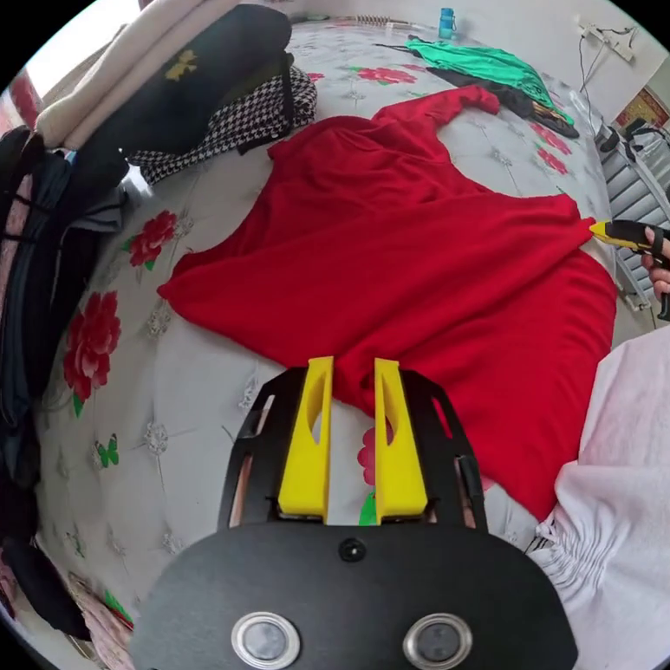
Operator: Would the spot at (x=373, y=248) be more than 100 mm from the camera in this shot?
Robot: yes
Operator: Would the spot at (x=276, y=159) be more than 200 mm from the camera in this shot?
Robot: yes
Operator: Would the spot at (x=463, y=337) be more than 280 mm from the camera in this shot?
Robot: no
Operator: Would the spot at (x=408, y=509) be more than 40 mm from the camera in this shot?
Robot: yes
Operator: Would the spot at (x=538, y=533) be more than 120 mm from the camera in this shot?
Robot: yes
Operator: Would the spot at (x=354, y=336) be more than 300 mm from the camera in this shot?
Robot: no
